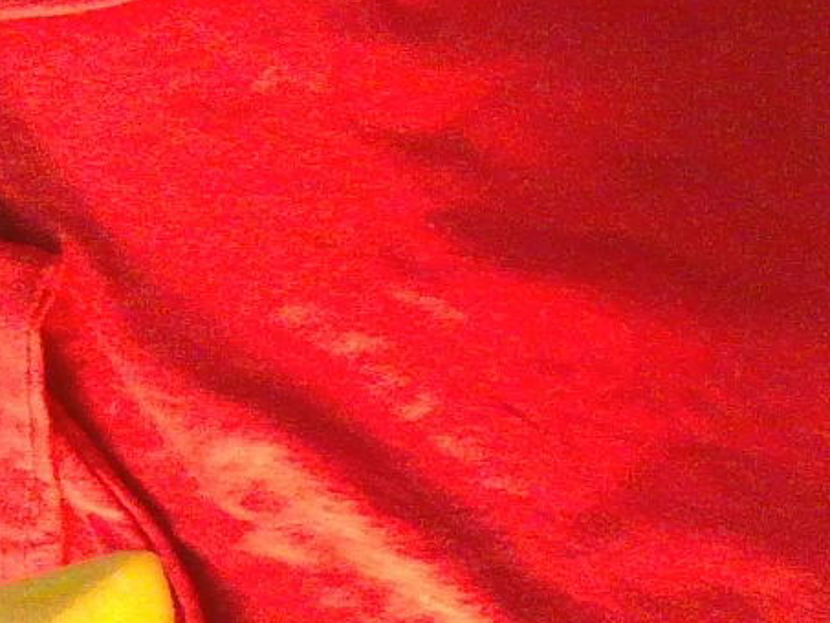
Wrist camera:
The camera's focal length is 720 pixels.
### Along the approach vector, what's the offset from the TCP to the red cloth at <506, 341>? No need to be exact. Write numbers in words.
seven centimetres

